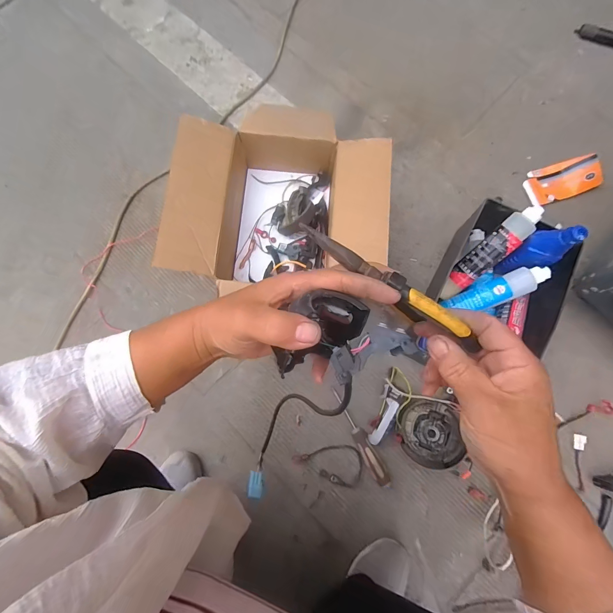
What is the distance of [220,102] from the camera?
814 millimetres

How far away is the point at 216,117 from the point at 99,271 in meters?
0.482

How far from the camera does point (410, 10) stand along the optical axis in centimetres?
88.2

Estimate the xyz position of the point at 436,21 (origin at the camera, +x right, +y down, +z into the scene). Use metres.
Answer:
(0.360, -0.789, 0.872)

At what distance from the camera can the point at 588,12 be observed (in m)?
0.855

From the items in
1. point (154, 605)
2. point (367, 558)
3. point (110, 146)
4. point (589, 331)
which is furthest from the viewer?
point (110, 146)

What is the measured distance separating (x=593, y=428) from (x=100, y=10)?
1.621 meters

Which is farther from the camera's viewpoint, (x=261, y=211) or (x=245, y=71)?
(x=245, y=71)

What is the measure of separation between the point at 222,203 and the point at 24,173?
24.98 inches

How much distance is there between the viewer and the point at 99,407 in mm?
241

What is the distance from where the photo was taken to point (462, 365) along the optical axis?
0.730ft

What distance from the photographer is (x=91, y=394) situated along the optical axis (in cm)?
23.7

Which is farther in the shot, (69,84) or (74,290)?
(69,84)

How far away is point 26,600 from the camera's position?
0.131 meters

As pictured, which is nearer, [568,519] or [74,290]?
[568,519]

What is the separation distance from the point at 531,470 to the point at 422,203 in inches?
26.03

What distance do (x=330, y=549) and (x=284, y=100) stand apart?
40.12 inches

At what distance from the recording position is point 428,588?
577 millimetres

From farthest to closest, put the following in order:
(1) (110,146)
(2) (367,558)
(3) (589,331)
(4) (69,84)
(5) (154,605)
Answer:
(4) (69,84), (1) (110,146), (3) (589,331), (2) (367,558), (5) (154,605)

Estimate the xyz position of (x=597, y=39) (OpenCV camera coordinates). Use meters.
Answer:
(0.770, -0.706, 0.832)

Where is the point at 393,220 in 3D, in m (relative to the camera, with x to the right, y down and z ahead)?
(0.204, -0.201, 0.735)

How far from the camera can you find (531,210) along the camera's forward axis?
571mm

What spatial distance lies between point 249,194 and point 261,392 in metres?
0.447
